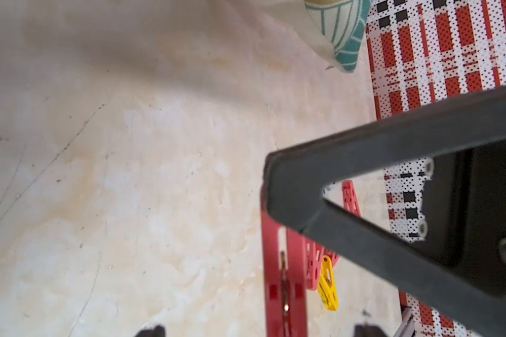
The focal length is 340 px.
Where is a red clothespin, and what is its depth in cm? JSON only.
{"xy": [288, 325], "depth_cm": 11.1}
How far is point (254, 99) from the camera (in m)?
0.323
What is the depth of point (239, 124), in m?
0.300
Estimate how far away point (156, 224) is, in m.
0.217
